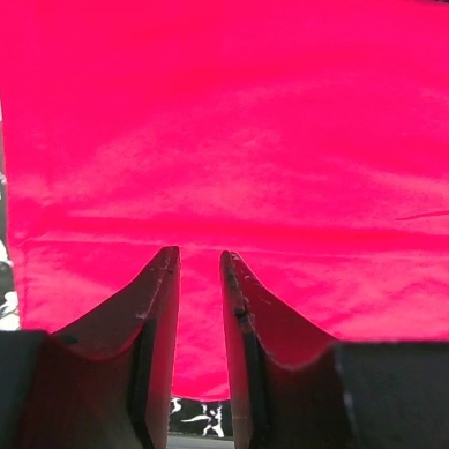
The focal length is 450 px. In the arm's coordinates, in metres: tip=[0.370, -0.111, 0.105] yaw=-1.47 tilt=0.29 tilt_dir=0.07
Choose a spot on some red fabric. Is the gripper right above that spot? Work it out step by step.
Red fabric: at (367, 141)
Where the gripper would land: (200, 141)
Gap right in the picture ≈ 0.083 m
Gap up in the picture ≈ 0.003 m
Picture right, in the arm's axes = (cos(yaw), sin(yaw)) = (cos(-1.47), sin(-1.47)) = (0.101, -0.995)
Picture up, in the arm's axes = (-sin(yaw), cos(yaw)) = (0.995, 0.101)
Move = gap right * picture right + gap up * picture up = 0.083 * (0.101, -0.995) + 0.003 * (0.995, 0.101) = (0.011, -0.082) m
Target = tip + move = (0.370, -0.111) + (0.011, -0.082) = (0.381, -0.193) m
Length of the move = sqrt(0.011^2 + (-0.082)^2) = 0.083 m
Lined up (within 0.02 m)? 0.083 >= 0.02, so no
